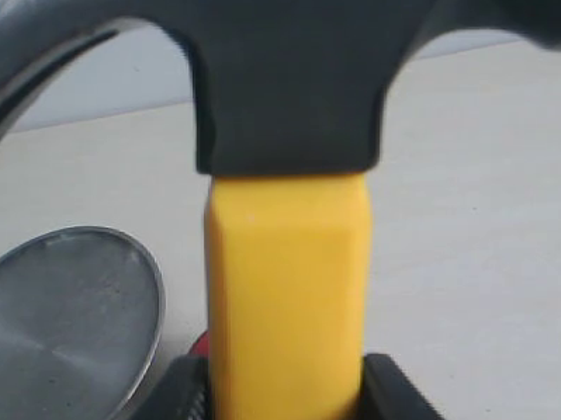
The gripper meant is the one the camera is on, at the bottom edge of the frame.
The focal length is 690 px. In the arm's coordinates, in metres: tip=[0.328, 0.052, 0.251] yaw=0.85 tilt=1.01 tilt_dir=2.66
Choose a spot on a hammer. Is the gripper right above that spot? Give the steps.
Hammer: at (297, 9)
Where the gripper would land: (284, 409)
Offset right in the image ~ 0.023 m
Offset up in the image ~ 0.022 m
Image right, in the arm's axes = (cos(yaw), sin(yaw)) = (cos(0.85), sin(0.85)) = (0.660, 0.751)
Image up, in the arm's axes = (-sin(yaw), cos(yaw)) = (-0.751, 0.660)
Move = offset right * image right + offset up * image up = 0.023 * (0.660, 0.751) + 0.022 * (-0.751, 0.660) = (-0.001, 0.032) m
Goal = tip + move = (0.328, 0.052) + (-0.001, 0.032) = (0.327, 0.084) m
Distance to move = sqrt((-0.001)**2 + 0.032**2) = 0.032 m
Lined up (within 0.02 m)? 0.032 >= 0.02, so no
